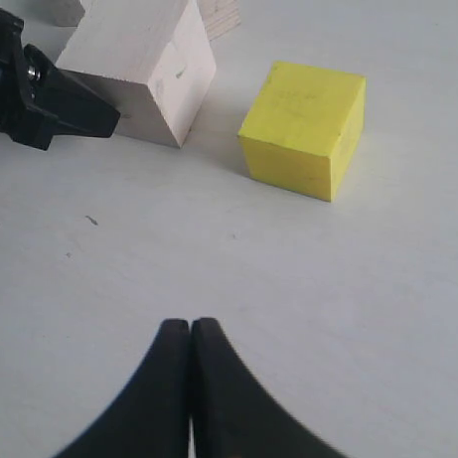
What's the minimum gripper opening that fits around the yellow cube located at (301,129)?
[a] 5.5 inches
[b] 0.8 inches
[c] 1.6 inches
[d] 2.9 inches
d
